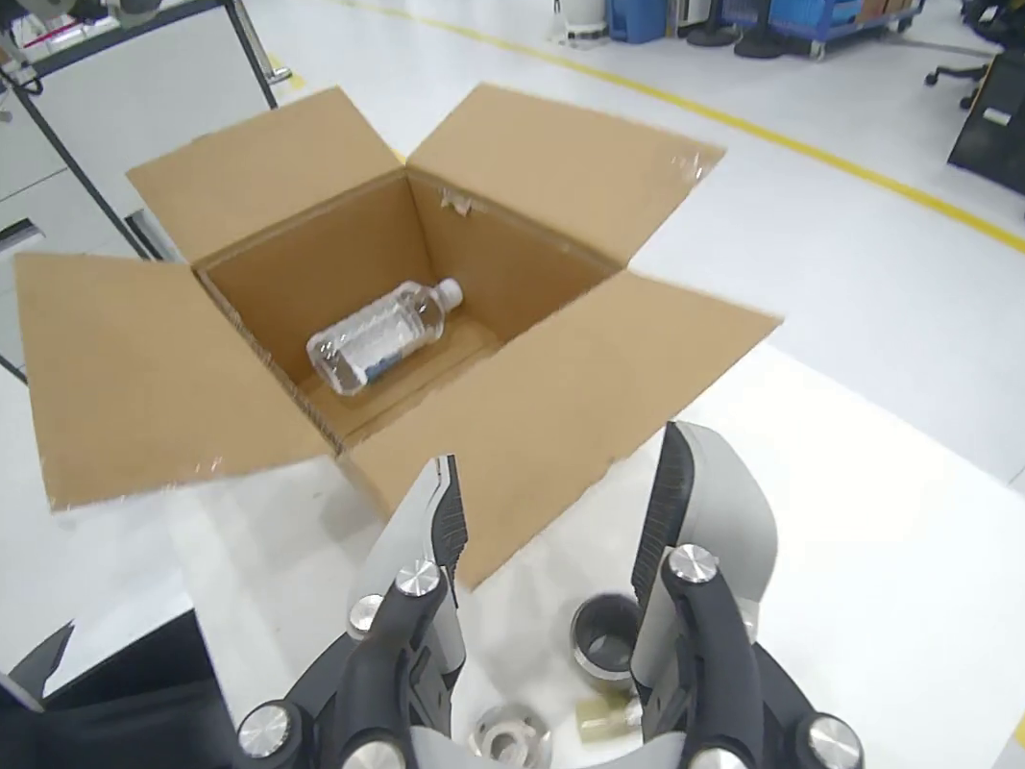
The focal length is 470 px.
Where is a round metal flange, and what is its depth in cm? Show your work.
Location: (509, 734)
Edge pixels: (477, 723), (551, 745)
Size in the image = √((551 − 477)² + (745 − 723)²) = 77 px
Physical size ≈ 5.1 cm
Depth = focal length × physical size ÷ size in the image = 470 × 5.1 ÷ 77 = 31.1 cm
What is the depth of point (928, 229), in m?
1.621
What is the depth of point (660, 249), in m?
1.657
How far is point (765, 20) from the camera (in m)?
2.613
